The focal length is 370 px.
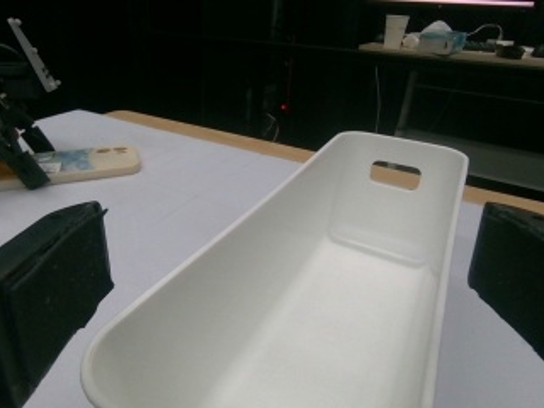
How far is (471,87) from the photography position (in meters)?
1.63

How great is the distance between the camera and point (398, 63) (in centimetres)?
107.0

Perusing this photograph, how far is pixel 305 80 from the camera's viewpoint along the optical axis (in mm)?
1918

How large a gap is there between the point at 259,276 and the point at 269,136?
6.423ft

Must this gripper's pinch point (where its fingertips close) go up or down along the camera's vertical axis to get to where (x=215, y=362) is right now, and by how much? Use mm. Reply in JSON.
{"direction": "down", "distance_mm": 80}

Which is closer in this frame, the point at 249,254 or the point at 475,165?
the point at 249,254

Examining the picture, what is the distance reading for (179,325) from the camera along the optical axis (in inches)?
6.22

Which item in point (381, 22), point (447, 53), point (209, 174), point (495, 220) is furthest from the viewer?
point (381, 22)

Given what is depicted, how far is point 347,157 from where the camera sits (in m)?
0.32

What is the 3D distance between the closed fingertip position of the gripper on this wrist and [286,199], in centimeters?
11.8

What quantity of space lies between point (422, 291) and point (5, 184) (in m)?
0.43

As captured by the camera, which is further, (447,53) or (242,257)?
(447,53)

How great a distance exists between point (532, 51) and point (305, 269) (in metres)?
1.35

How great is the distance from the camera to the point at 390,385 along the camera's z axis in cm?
21.8

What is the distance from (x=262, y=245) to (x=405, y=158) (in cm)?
16.1

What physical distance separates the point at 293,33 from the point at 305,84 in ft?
1.24

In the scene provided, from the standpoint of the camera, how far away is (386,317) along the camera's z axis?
0.27 meters

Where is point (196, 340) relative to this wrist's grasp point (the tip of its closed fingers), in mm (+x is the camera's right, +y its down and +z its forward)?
(-40, 59, 62)

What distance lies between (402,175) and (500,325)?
27.8 cm

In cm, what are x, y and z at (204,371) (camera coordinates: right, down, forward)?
(-3.5, 8.7, 19.1)

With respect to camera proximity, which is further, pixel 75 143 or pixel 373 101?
pixel 373 101

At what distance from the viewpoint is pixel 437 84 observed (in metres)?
1.68

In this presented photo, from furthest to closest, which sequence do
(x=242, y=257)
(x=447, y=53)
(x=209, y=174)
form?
(x=447, y=53), (x=209, y=174), (x=242, y=257)

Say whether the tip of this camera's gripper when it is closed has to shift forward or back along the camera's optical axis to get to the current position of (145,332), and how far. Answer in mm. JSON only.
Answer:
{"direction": "forward", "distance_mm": 25}

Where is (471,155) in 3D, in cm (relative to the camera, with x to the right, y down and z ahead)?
(87.6, -21.3, 165.4)

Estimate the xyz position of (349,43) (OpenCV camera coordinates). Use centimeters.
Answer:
(32.8, -68.5, 158.4)

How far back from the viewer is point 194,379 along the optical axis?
183 mm
